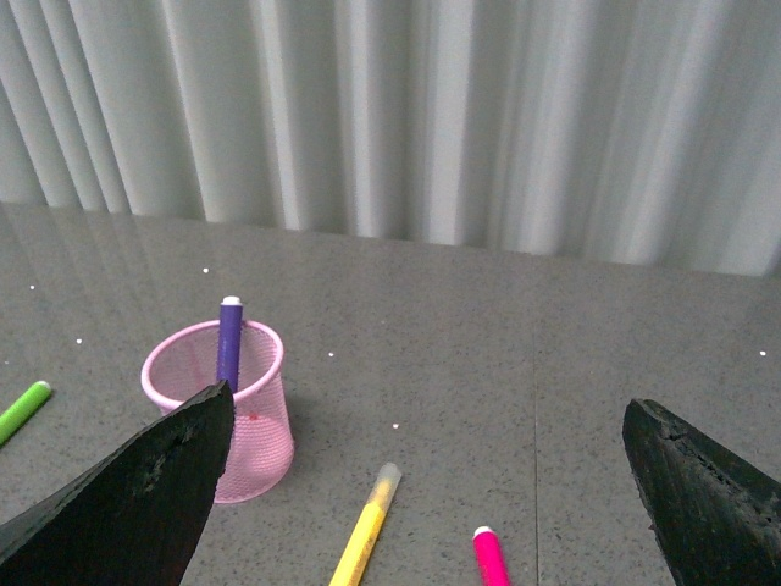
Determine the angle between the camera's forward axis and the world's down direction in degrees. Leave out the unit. 59
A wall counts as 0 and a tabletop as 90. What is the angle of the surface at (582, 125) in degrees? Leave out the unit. 3
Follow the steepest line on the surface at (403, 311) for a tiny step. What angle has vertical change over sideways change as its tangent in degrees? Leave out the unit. 0
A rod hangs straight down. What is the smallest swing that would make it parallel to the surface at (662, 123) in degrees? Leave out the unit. 3
